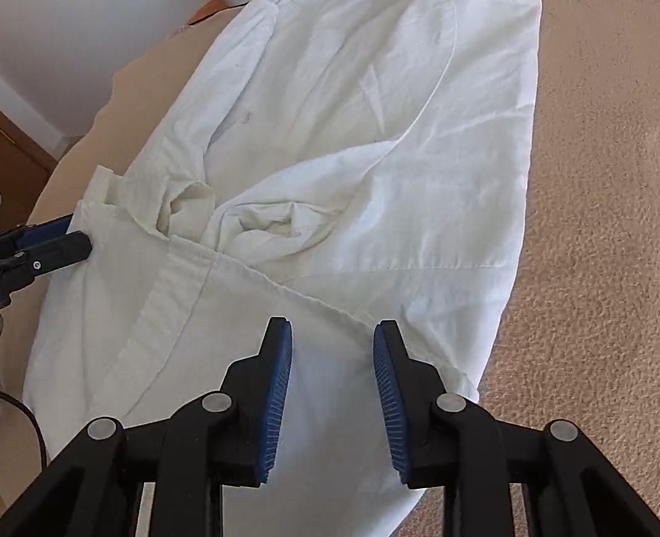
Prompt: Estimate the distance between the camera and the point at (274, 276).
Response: about 0.153 m

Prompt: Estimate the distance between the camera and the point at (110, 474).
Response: about 0.056 m

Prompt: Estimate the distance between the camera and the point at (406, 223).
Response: about 0.142 m

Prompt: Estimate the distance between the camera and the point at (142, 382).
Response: about 0.152 m

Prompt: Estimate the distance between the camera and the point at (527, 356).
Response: about 0.120 m

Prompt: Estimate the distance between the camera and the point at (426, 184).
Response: about 0.146 m

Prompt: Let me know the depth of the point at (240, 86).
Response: about 0.242 m

